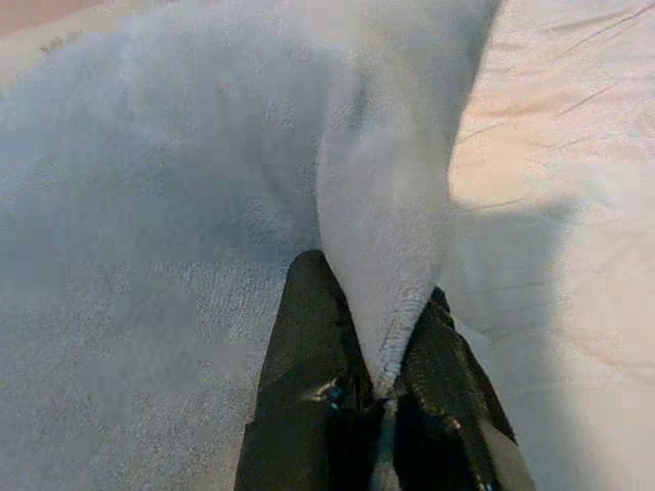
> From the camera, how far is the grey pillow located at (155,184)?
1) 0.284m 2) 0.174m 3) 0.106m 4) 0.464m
3
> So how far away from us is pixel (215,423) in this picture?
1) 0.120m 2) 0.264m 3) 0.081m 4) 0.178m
3
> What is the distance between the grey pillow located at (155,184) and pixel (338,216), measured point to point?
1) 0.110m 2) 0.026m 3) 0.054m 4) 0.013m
3
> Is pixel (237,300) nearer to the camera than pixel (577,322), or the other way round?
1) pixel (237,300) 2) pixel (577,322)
1
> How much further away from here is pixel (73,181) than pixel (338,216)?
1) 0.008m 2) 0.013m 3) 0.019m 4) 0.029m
4
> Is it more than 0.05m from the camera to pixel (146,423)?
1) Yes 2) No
1
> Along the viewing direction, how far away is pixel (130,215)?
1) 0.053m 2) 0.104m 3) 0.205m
2
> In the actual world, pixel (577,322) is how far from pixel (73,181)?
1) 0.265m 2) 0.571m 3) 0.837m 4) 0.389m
1
